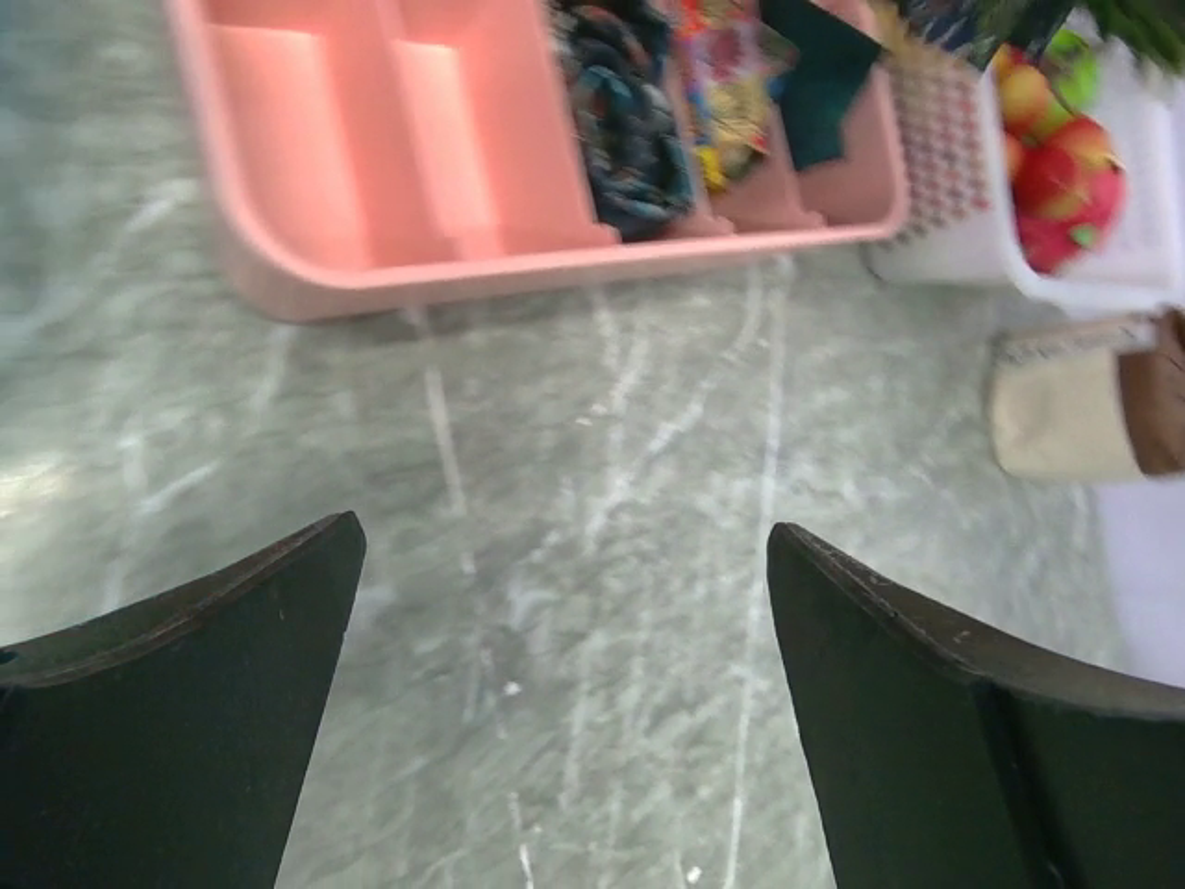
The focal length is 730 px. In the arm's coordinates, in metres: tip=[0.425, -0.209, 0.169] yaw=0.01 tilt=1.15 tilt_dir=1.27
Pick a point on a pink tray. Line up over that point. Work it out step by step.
Pink tray: pixel (393, 156)
Where the gripper would land: (348, 550)
Offset right in the picture: about -0.010 m (measured in the arm's xy plane; from this camera angle, the point appears right of the landing spot)
Offset up in the picture: about 0.131 m
Picture right, in the arm's axes = (cos(yaw), sin(yaw)) = (cos(0.01), sin(0.01)) = (1.000, 0.010)
Picture up, in the arm's axes = (-sin(yaw), cos(yaw)) = (-0.010, 1.000)
Move = offset right * picture right + offset up * picture up = -0.010 * (1.000, 0.010) + 0.131 * (-0.010, 1.000) = (-0.011, 0.131) m
New position = tip + move = (0.425, -0.209) + (-0.011, 0.131) = (0.414, -0.078) m
Distance to move = sqrt((-0.011)^2 + 0.131^2) = 0.131 m
Lined up before moving (within 0.02 m)? 0.131 >= 0.02, so no
